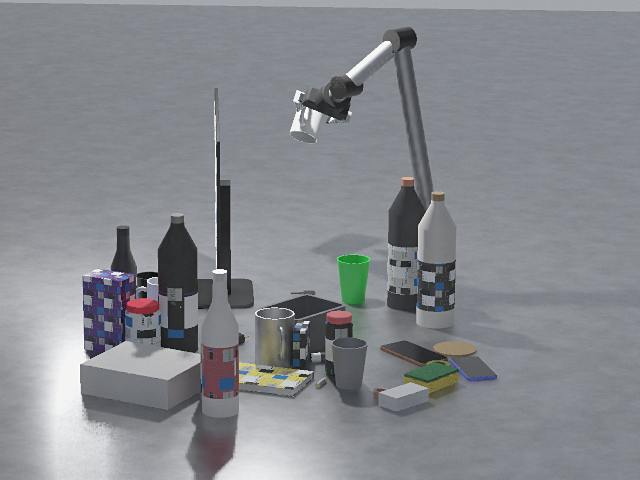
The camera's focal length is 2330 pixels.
[INFO] depth of the spot at (x=491, y=415) (metres): 4.81
[INFO] the coaster at pixel (x=455, y=348) camera depth (metres): 5.23
[INFO] 3D dist the box at pixel (x=301, y=344) to the coaster at pixel (x=455, y=348) (metres): 0.37
[INFO] the bottle at pixel (x=403, y=247)/the spot at (x=227, y=315) farther from lens: bottle at pixel (x=403, y=247)
[INFO] nearest pick (the spot at (x=367, y=211), the sponge at pixel (x=433, y=376)): sponge at pixel (x=433, y=376)
[INFO] the box at pixel (x=301, y=344) depth value (metres): 5.09
[INFO] the spot at (x=237, y=339) camera distance (metres): 4.77
[INFO] estimated depth of the spot at (x=36, y=381) (metres): 5.00
